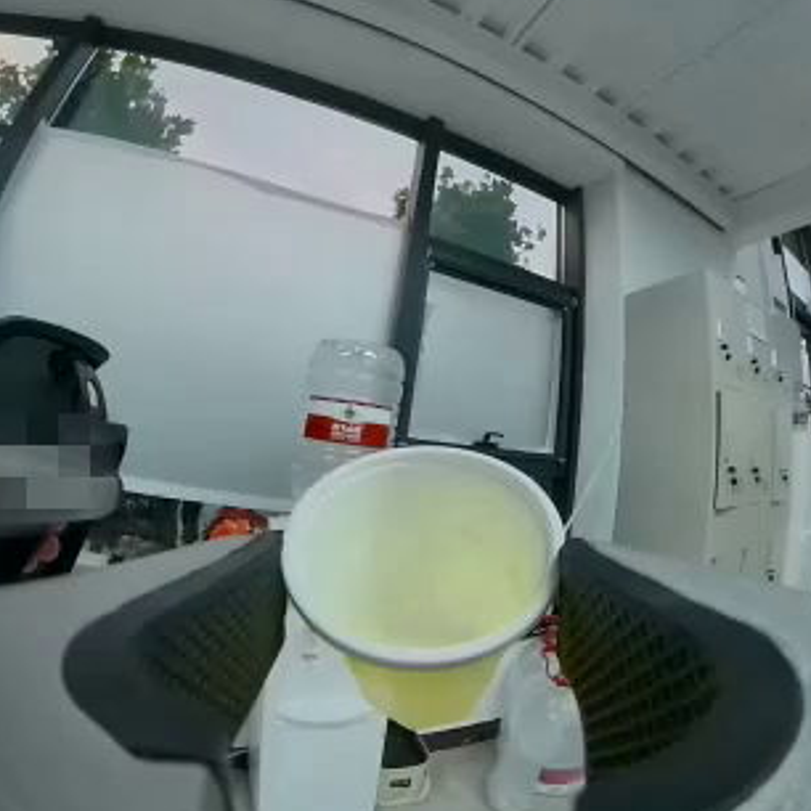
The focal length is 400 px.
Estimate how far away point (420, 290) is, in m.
1.58
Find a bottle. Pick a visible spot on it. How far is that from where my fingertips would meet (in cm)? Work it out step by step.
Where the fingertips would meet: at (394, 541), depth ≈ 10.7 cm
Bottle: at (356, 382), depth ≈ 89.3 cm
Ahead = object depth - fingertip depth = 89.3 - 10.7 = 78.6 cm
Right of the fingertips ≈ -13.5 cm
Down from the fingertips ≈ 1.4 cm
Total distance = √(ahead² + right² + down²) = √(78.6² + (-13.5)² + 1.4²) = 79.8 cm
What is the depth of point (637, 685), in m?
0.06
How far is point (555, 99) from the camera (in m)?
1.61
